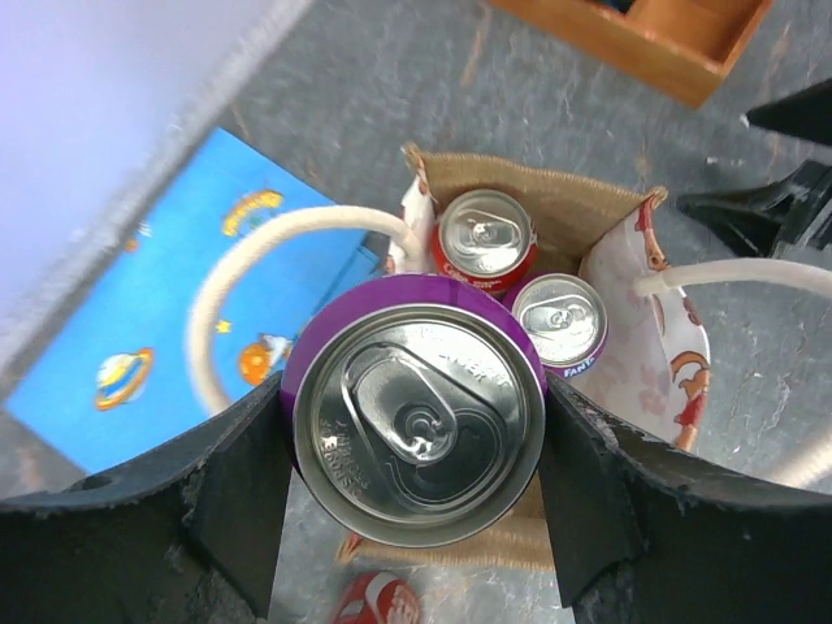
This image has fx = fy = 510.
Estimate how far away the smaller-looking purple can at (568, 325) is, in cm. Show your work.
Real size ≈ 5.8 cm
Endpoints: (539, 277), (591, 364)
Apparent size = √((591 − 539)² + (364 − 277)²) = 101 px
Distance = focal length × real size / apparent size = 510 × 5.8 / 101 = 29.3 cm
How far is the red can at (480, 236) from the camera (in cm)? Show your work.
Real size ≈ 6.3 cm
Endpoints: (438, 218), (535, 259)
Apparent size = √((535 − 438)² + (259 − 218)²) = 105 px
Distance = focal length × real size / apparent size = 510 × 6.3 / 105 = 30.6 cm
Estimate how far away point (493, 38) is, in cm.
44.8
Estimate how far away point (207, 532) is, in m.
0.079
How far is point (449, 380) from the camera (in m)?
0.108
